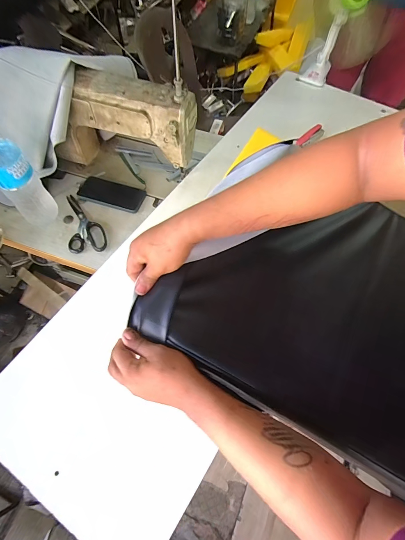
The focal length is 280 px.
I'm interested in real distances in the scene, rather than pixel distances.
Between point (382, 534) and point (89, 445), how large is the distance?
435 mm

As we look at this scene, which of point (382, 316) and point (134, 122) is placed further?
point (134, 122)

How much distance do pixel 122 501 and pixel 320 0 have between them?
1708mm

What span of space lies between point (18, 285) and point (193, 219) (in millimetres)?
1286

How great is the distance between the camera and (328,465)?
324mm

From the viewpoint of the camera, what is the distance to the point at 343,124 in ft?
2.89

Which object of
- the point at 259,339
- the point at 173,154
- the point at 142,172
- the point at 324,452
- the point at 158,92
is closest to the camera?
the point at 324,452

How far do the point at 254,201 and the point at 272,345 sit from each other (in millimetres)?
223

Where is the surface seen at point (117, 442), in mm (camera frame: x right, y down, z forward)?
(-154, 314, 494)

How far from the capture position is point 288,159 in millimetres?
366

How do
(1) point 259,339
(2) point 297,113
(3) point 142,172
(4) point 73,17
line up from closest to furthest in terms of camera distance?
(1) point 259,339
(3) point 142,172
(2) point 297,113
(4) point 73,17

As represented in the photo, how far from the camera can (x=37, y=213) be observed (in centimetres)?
64.1

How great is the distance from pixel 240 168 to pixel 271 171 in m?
0.15

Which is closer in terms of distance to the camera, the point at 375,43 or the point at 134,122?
the point at 134,122

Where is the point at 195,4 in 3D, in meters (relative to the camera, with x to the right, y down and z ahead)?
(-0.052, -1.892, 2.075)

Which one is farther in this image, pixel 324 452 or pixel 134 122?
pixel 134 122

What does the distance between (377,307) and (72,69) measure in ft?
2.42

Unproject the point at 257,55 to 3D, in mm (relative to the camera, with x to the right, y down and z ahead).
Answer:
(342, -1349, 1823)

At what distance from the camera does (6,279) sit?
1276 millimetres

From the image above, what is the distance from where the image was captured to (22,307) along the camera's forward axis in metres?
1.32

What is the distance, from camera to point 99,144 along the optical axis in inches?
31.47

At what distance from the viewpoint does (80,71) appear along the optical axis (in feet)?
1.96

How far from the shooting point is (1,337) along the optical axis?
4.117ft
